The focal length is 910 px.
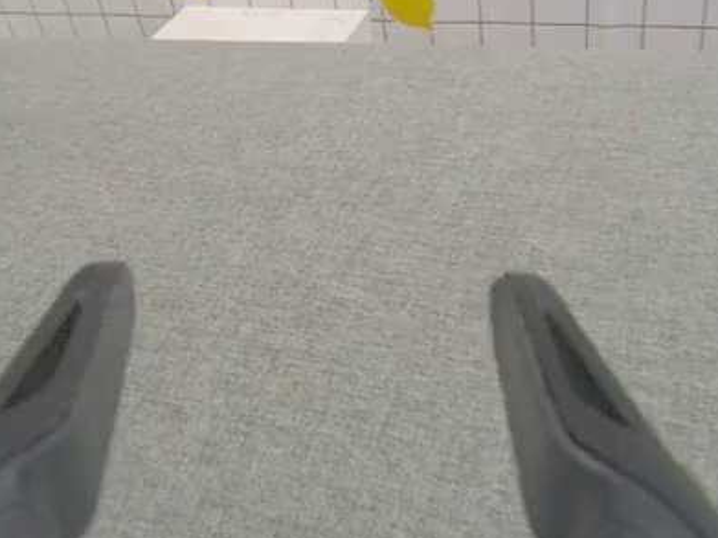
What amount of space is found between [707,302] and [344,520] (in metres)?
0.097

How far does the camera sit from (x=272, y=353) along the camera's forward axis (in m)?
0.210

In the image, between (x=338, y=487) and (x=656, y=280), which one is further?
(x=656, y=280)

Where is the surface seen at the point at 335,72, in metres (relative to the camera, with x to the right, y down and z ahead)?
(-0.009, -0.074, 0.337)

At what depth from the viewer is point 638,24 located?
31.93 inches

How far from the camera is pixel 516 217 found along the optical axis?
0.799 ft

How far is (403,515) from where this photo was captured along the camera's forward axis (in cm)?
17.3

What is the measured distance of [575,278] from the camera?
0.725ft

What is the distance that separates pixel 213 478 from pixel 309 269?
0.068 meters

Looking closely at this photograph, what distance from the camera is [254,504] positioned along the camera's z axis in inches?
7.00

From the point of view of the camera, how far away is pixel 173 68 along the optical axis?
358mm

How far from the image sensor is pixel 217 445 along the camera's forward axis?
0.190 m

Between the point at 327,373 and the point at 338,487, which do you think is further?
the point at 327,373

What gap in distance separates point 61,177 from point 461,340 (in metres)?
0.150

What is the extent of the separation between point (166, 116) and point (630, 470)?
26.4cm

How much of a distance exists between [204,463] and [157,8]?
2.895ft

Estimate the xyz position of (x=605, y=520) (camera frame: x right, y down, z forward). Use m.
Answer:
(0.020, 0.021, 0.079)

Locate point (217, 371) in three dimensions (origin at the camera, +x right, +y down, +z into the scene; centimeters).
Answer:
(-3.3, 2.4, 20.7)

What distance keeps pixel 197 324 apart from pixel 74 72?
19.6cm

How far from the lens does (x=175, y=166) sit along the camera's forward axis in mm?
284
